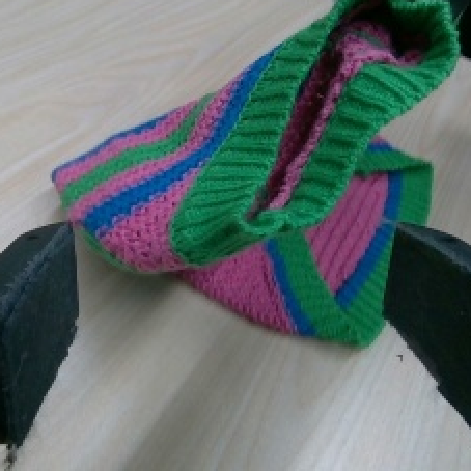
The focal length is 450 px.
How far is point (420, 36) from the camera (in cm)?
13.0
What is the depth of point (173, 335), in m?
0.172
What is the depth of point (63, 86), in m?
0.262
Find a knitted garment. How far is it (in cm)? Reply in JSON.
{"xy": [220, 175], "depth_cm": 12.7}
